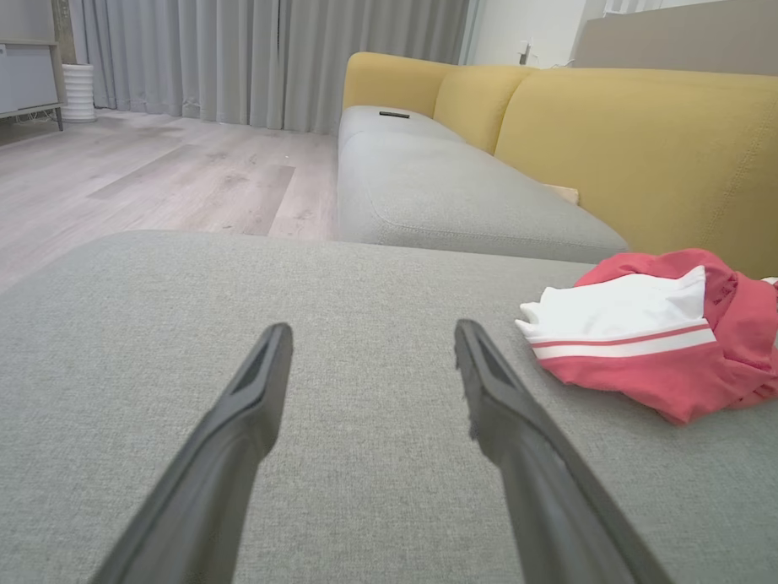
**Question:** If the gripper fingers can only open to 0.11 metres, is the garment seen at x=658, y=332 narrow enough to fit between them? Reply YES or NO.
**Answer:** NO.

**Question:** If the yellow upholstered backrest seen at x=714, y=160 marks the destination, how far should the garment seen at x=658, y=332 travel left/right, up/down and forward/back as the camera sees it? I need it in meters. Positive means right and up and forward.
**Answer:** [0.409, 0.269, 0.424]

